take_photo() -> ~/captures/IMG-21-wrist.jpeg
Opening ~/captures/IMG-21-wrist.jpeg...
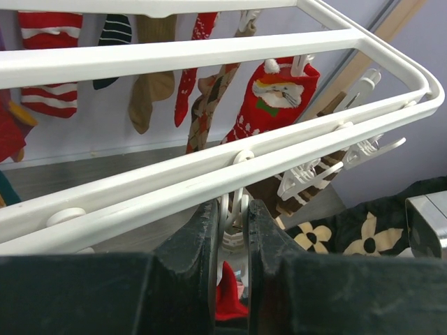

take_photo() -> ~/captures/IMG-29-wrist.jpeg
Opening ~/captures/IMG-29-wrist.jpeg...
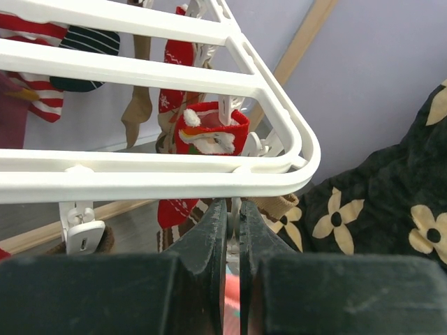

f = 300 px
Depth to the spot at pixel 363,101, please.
72.0 cm
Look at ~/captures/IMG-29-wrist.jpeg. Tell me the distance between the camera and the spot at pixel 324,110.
80.9 cm
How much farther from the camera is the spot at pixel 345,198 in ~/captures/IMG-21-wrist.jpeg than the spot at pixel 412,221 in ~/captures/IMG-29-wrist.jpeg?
34.2 cm
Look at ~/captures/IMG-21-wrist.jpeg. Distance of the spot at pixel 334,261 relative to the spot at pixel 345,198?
89.0 cm
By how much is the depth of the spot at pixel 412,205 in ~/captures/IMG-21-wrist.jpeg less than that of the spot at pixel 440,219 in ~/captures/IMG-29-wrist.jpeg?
31.4 cm
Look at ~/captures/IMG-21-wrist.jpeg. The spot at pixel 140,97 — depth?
57.3 cm
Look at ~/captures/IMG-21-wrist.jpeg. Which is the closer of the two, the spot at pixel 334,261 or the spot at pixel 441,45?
the spot at pixel 334,261
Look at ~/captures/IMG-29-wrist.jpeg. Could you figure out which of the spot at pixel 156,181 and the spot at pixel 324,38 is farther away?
the spot at pixel 324,38
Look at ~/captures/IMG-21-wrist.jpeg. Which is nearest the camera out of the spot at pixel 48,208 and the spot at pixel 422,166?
the spot at pixel 48,208
